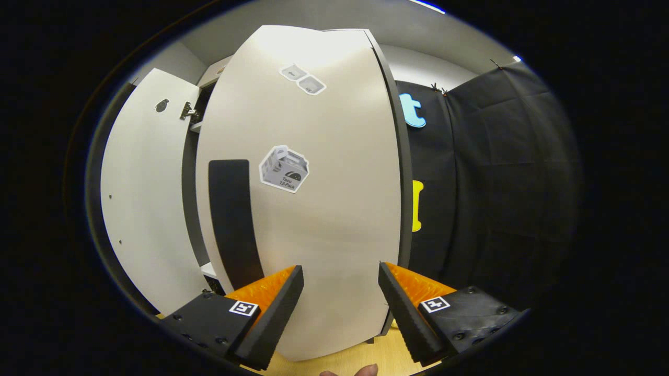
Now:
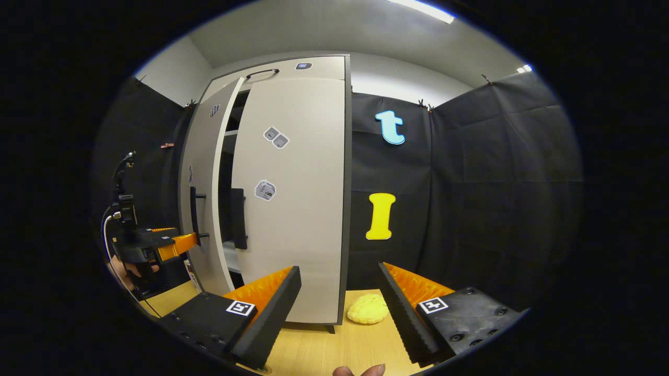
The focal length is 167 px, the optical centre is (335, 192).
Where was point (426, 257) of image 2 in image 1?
[456, 247]
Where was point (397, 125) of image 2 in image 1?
[416, 108]
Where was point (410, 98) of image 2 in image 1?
[422, 82]
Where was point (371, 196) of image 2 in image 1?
hidden
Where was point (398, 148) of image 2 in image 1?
[419, 132]
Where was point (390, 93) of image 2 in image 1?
[402, 77]
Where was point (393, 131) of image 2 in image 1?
[413, 114]
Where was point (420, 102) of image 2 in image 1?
[433, 86]
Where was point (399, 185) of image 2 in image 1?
[425, 171]
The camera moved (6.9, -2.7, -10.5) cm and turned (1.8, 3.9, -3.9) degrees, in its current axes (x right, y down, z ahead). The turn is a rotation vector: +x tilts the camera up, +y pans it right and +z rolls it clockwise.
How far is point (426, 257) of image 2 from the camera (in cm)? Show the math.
Match in image 1: (456, 247)
Lens distortion: too large to triangulate
Depth ≈ 99.8 cm
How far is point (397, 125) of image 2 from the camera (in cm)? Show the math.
Match in image 1: (416, 108)
Lens distortion: too large to triangulate
Depth ≈ 104.6 cm
